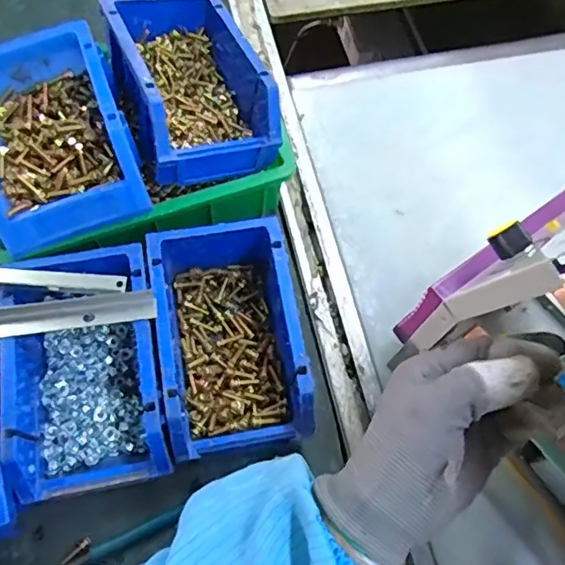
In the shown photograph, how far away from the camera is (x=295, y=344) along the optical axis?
1.220 ft

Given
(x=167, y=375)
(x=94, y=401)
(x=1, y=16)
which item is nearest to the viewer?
(x=167, y=375)

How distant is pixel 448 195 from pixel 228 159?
0.833 feet

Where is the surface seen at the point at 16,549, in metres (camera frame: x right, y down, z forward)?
(-0.185, 0.185, 0.374)

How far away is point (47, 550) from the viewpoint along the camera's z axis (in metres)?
0.376

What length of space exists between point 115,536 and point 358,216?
0.340 m

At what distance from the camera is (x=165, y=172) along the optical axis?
1.270 ft

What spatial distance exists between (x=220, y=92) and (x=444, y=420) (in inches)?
12.56

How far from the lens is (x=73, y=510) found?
1.263ft

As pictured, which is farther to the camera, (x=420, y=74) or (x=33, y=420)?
(x=420, y=74)

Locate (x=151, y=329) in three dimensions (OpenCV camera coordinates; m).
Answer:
(-0.089, 0.032, 0.365)

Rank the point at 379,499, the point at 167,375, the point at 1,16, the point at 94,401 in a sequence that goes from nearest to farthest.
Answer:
the point at 379,499
the point at 167,375
the point at 94,401
the point at 1,16

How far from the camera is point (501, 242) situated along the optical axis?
0.968 ft

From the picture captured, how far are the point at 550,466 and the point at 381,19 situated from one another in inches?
30.88

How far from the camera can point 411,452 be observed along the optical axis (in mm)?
264

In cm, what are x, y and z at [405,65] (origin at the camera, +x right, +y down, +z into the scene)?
(14.1, -24.8, 61.8)

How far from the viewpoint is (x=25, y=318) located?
362 mm

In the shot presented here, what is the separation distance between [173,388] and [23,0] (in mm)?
470

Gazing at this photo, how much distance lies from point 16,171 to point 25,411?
172mm

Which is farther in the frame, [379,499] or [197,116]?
[197,116]

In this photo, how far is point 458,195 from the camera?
1.807ft

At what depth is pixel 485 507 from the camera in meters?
0.411

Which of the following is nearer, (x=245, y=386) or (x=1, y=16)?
(x=245, y=386)
